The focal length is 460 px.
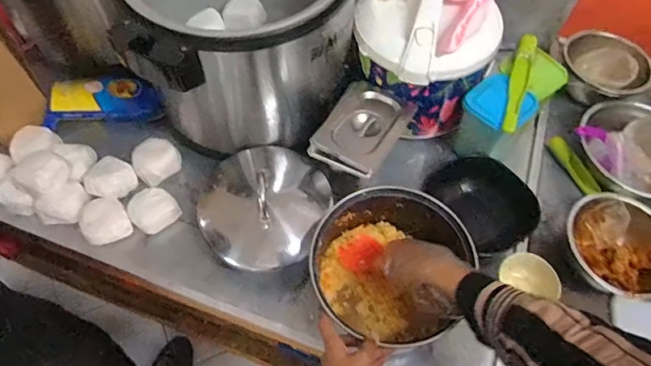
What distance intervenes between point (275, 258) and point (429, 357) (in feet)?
1.004

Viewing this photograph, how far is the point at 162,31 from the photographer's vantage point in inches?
24.57

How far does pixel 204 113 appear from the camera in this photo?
80.3 centimetres

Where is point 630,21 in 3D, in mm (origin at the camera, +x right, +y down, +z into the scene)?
(885, -471, 1353)

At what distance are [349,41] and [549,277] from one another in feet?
1.653

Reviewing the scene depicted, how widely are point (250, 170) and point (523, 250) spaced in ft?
1.675

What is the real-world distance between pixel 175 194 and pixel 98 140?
21.0 cm

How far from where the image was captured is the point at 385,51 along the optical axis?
75.8 cm

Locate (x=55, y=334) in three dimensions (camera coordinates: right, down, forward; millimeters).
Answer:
(-752, 422, 1269)

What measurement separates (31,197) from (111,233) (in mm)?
149

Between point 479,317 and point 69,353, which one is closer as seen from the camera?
point 479,317

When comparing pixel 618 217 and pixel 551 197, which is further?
pixel 551 197

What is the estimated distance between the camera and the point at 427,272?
0.594 metres

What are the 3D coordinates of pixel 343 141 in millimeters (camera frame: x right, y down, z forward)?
(28, -66, 729)

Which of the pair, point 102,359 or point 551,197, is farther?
point 102,359

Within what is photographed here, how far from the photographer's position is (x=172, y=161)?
0.852 meters

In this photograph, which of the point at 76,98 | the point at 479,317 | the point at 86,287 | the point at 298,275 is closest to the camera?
the point at 479,317

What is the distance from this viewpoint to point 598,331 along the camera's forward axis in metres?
0.445

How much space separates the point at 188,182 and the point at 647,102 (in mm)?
906

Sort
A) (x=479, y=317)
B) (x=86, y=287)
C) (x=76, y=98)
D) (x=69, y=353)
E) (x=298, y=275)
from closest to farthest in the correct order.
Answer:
(x=479, y=317)
(x=298, y=275)
(x=76, y=98)
(x=69, y=353)
(x=86, y=287)

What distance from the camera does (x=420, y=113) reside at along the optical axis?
0.837 metres

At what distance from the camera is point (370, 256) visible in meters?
0.780

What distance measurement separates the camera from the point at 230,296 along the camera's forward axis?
0.806 meters
